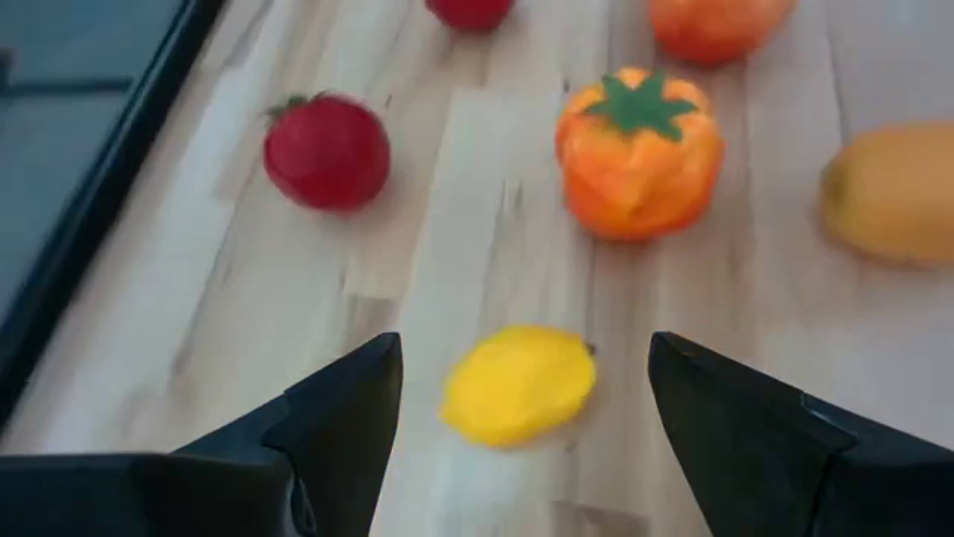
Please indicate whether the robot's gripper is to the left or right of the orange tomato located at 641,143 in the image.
left
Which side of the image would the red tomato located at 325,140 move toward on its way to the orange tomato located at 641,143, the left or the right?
right
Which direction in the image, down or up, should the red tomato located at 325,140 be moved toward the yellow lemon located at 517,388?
down
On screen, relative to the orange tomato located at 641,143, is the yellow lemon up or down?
down
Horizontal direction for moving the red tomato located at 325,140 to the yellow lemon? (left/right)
right
